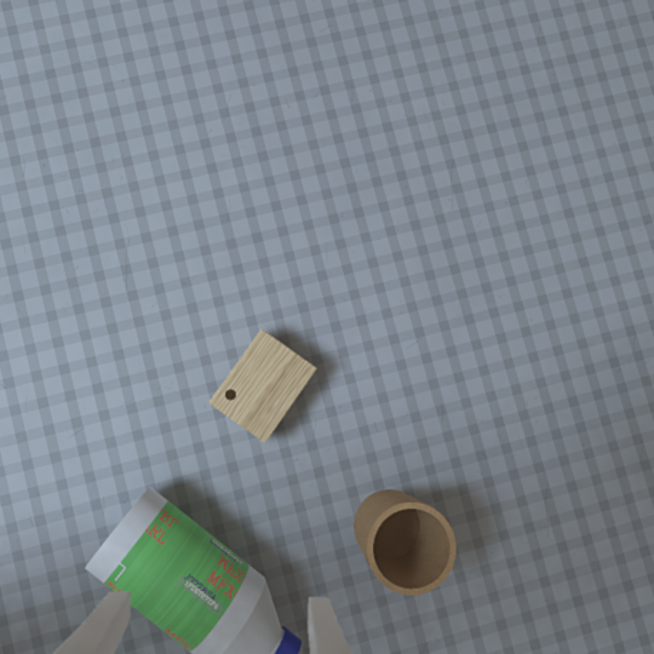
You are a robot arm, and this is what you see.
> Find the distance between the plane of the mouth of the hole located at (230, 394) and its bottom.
0.011 metres
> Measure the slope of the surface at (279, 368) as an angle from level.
0 deg
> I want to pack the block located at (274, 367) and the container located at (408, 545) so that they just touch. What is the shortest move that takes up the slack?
0.082 metres
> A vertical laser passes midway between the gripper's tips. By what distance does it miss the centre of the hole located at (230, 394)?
0.038 metres
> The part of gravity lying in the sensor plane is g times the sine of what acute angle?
9 deg
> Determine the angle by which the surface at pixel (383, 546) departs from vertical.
90 deg
